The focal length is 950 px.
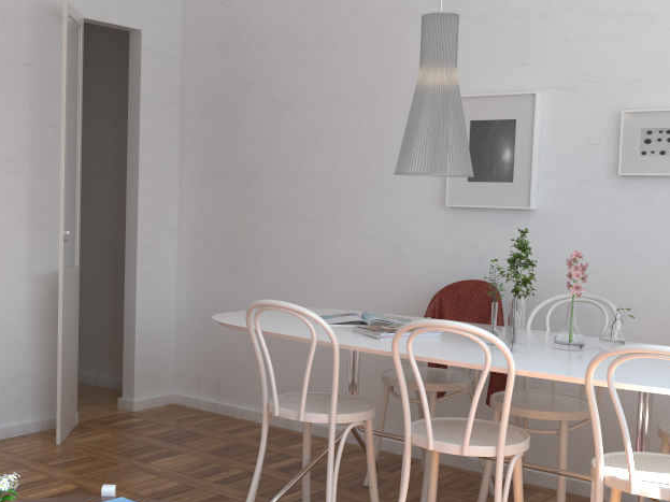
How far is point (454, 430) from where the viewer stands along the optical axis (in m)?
3.23

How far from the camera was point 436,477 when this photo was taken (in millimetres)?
3385

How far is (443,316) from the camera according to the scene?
14.6ft

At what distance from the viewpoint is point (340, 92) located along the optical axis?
5.01m

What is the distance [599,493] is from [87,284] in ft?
13.8

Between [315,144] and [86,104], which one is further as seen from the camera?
[86,104]

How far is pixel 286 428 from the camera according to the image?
17.2 ft

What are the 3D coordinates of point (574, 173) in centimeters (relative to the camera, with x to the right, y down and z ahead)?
(105, -34, 430)

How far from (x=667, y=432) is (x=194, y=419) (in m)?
2.80

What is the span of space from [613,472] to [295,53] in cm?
308

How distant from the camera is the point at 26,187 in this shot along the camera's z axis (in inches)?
188

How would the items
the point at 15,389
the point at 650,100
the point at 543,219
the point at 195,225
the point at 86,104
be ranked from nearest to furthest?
the point at 650,100 < the point at 543,219 < the point at 15,389 < the point at 195,225 < the point at 86,104

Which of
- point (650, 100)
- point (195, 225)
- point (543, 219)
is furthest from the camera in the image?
point (195, 225)

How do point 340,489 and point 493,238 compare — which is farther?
point 493,238

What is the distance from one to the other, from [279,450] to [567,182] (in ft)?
6.25

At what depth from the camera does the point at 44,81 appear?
15.9 feet

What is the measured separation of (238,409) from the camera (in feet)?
17.9

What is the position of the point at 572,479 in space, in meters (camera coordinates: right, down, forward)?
(1.05, 1.02, 4.32)

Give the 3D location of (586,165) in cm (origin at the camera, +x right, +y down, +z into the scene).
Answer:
(109, -37, 427)

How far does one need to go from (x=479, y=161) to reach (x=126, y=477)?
2.17 m

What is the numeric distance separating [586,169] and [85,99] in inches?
133

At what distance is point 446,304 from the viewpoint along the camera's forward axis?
14.6ft

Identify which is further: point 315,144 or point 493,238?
point 315,144
